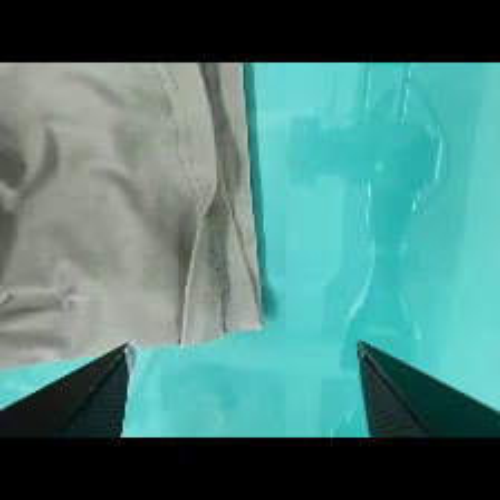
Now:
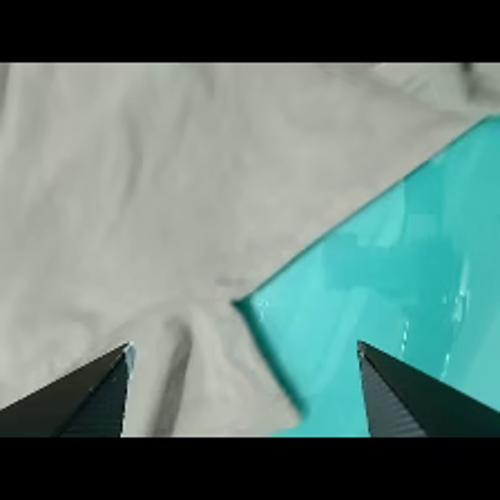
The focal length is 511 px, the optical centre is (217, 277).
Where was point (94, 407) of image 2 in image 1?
on the gripper
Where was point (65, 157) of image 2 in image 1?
out of view
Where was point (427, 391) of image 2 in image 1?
on the gripper
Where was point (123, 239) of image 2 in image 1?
out of view
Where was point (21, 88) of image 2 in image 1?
out of view
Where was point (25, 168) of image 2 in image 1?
out of view
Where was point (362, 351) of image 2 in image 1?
on the gripper
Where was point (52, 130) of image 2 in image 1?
out of view
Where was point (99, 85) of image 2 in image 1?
out of view
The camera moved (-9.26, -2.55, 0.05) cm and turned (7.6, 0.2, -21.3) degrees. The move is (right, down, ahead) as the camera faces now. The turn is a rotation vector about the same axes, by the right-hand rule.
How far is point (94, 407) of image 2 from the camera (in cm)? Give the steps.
Match in image 1: it moves with the camera, so can't triangulate
Estimated depth ~ 13.5 cm
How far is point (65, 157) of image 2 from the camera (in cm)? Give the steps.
Match in image 1: out of view, so can't triangulate
Estimated depth ~ 34.4 cm
